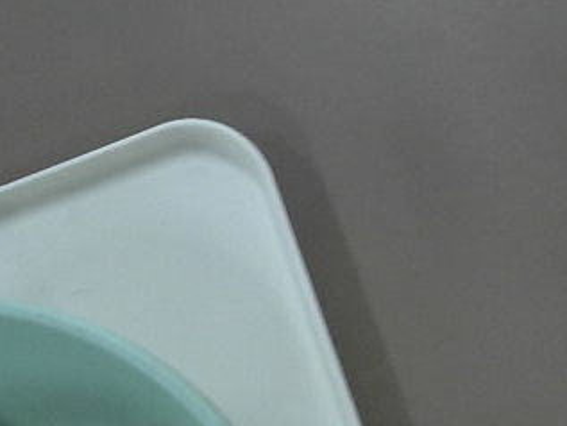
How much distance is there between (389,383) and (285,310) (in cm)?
4.7

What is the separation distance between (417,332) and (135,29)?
164mm

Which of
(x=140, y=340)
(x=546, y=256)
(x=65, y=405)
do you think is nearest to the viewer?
(x=65, y=405)

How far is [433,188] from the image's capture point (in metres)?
0.310

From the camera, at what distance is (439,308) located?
0.307 meters

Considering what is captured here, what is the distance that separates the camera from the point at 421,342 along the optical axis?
307 millimetres

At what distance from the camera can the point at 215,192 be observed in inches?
12.69

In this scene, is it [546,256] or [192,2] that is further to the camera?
[192,2]

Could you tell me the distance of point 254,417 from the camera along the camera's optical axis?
313mm

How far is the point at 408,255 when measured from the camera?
310mm

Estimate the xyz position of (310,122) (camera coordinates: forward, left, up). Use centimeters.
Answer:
(31.9, -1.0, 3.5)

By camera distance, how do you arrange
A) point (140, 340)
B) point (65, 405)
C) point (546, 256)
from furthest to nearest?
point (140, 340) > point (546, 256) > point (65, 405)

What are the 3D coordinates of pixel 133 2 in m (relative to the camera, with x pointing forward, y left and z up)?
(0.335, 0.061, 0.086)

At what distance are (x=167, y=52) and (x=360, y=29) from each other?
77 mm

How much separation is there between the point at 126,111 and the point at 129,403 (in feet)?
0.489

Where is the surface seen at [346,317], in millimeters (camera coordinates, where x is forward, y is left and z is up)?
(312, -23, -39)

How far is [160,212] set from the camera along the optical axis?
32.5cm

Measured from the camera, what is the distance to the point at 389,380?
307 millimetres

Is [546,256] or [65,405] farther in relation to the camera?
[546,256]

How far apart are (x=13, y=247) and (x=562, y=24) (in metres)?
0.230

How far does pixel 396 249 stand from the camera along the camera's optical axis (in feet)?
1.019

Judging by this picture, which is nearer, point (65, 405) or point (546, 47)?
point (65, 405)

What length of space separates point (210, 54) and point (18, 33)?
84 mm
